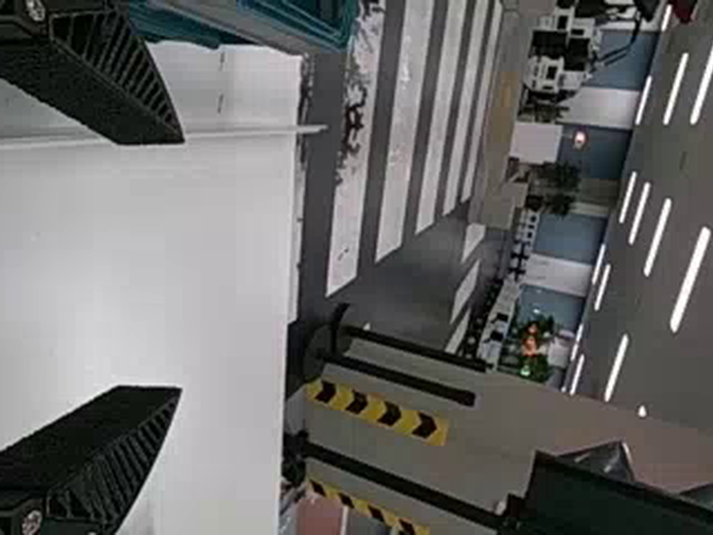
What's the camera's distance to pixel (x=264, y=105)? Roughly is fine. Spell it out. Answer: Forty-eight centimetres
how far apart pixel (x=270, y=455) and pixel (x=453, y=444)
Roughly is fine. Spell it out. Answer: One hundred ninety-two centimetres
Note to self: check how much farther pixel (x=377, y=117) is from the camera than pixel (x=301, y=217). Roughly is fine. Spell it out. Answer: Fifty-six centimetres
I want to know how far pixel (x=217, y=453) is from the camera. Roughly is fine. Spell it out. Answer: Fifty-six centimetres
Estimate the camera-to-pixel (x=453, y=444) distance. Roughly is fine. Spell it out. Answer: Two hundred forty-one centimetres
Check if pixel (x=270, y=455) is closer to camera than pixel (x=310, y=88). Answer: Yes
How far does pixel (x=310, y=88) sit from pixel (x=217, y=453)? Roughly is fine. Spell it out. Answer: One hundred seventy-six centimetres
